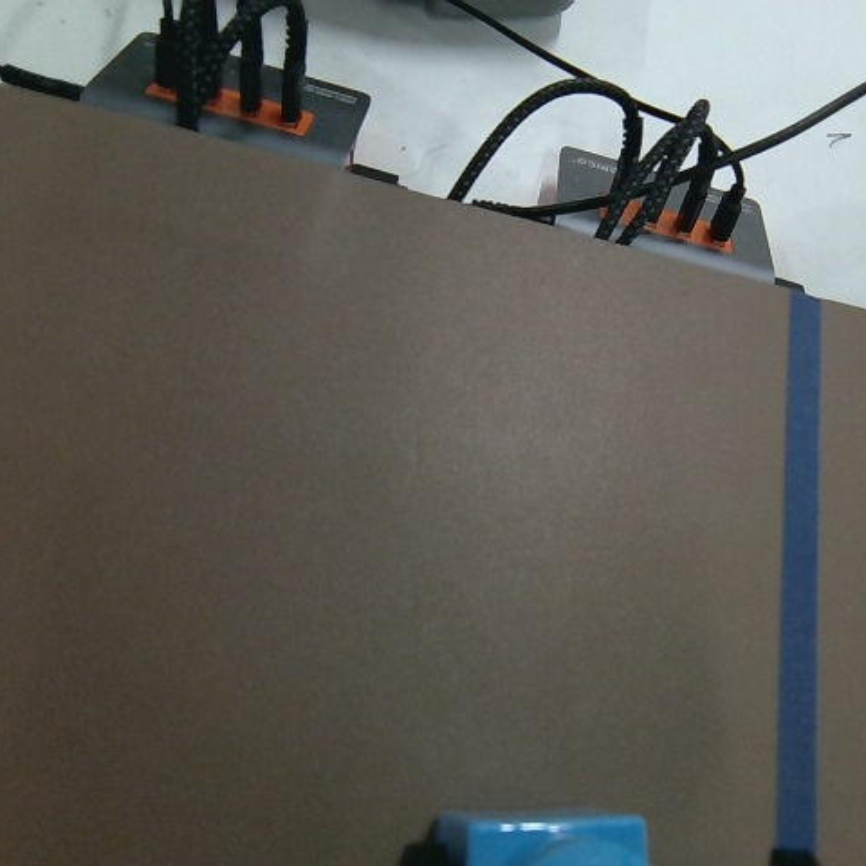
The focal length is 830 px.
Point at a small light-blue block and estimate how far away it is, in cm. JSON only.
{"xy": [540, 841], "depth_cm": 14.7}
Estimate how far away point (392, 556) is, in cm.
18.7
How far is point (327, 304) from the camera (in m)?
0.206
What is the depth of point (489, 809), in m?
0.173
